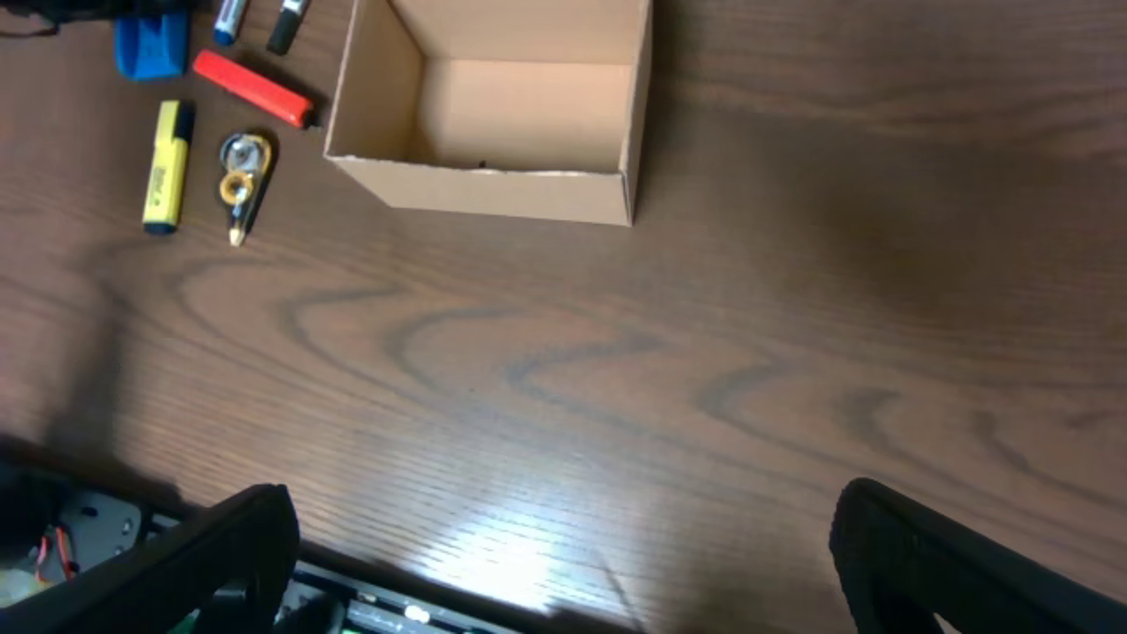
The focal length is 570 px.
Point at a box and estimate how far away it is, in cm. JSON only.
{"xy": [486, 120], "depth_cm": 45.1}
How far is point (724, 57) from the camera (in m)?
0.430
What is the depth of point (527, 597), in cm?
39.1
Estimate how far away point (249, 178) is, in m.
0.464
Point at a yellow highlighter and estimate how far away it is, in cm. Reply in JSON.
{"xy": [178, 115], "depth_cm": 48.3}
